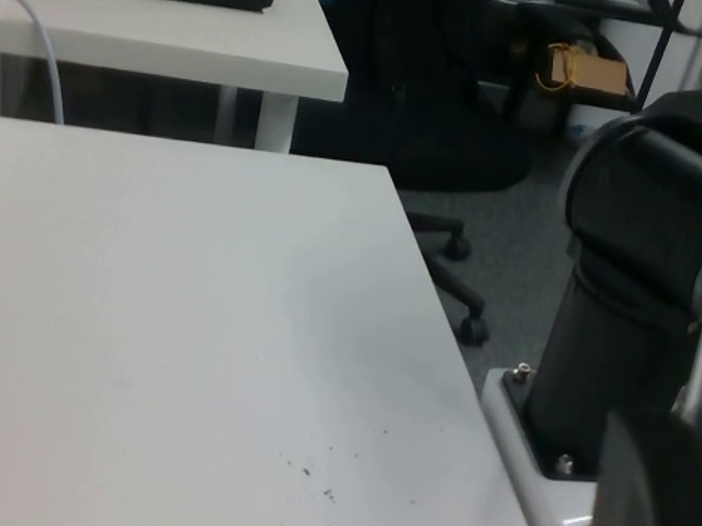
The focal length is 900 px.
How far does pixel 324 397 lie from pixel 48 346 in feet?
0.46

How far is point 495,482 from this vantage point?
44.1 cm

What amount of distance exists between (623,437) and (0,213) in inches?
20.06

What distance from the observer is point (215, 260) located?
21.90 inches

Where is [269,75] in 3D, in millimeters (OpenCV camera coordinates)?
(-85, -196, 946)

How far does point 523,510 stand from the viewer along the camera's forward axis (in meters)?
0.42

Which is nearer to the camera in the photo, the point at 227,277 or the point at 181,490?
the point at 181,490

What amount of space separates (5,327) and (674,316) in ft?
1.06

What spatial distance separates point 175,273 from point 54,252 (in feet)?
0.23

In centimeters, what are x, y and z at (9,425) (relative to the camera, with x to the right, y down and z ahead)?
(-15.1, 7.2, 41.0)

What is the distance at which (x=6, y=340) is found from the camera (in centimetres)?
45.8

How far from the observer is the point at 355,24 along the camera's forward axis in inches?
70.75

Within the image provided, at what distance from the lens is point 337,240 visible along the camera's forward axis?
608 millimetres

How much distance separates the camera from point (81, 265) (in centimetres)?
52.4

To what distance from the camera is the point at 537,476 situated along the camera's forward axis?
0.41 meters

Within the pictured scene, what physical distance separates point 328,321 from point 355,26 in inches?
53.77

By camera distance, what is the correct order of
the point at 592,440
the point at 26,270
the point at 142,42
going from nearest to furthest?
the point at 592,440, the point at 26,270, the point at 142,42

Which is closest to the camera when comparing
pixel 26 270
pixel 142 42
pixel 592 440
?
pixel 592 440

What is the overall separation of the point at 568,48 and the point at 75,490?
226.5 centimetres

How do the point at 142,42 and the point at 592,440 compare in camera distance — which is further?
the point at 142,42

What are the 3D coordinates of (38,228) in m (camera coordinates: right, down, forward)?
(-0.186, -0.020, 0.546)

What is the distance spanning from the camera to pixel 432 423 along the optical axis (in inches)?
18.62

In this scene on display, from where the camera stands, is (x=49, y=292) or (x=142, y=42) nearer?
(x=49, y=292)
